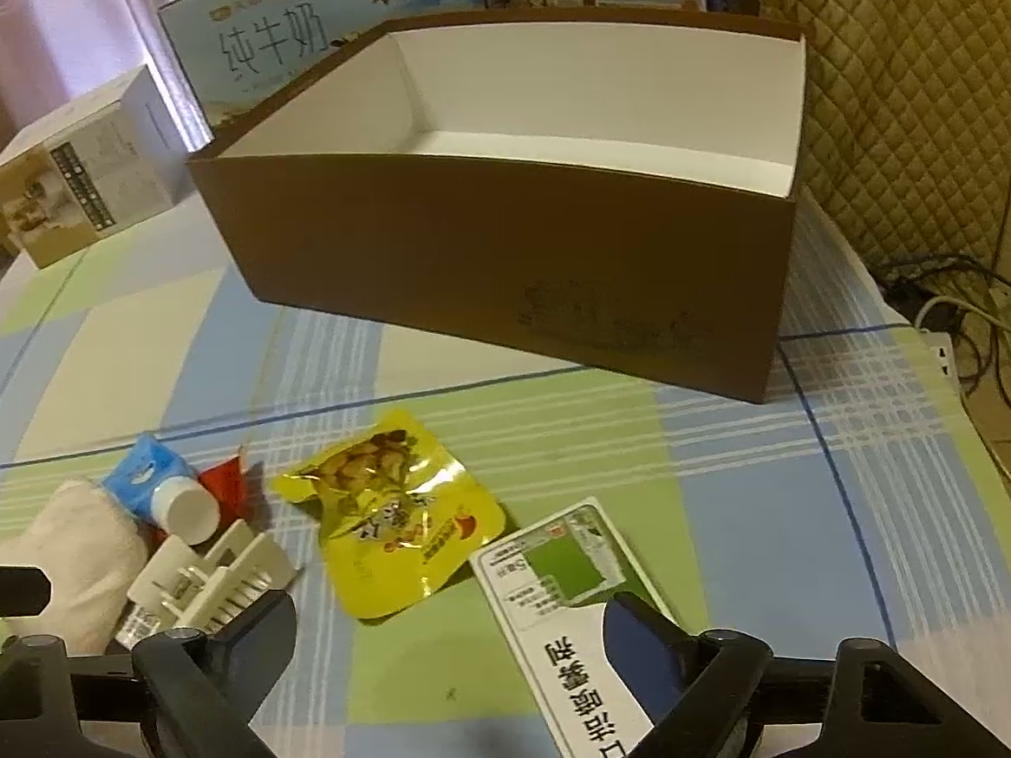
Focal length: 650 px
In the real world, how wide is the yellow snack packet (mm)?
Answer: 74 mm
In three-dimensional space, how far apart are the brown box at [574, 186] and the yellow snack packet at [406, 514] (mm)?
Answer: 158 mm
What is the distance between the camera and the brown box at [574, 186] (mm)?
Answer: 247 mm
